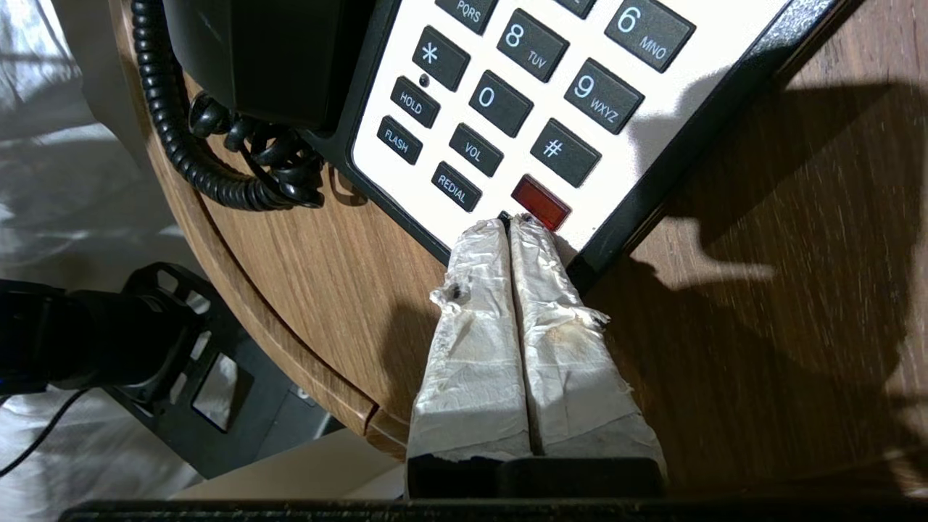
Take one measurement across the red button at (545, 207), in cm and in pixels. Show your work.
Real size ≈ 1.5 cm
Edges: (518, 183), (562, 222)
Size in the image = √((562 − 518)² + (222 − 183)²) = 59 px
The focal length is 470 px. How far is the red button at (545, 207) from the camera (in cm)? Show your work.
Depth = focal length × real size ÷ size in the image = 470 × 1.5 ÷ 59 = 11.9 cm
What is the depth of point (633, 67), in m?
0.098
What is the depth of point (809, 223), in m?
0.122
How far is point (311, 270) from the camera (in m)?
0.220
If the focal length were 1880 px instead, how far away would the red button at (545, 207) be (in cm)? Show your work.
Depth = focal length × real size ÷ size in the image = 1880 × 1.5 ÷ 59 = 47.8 cm
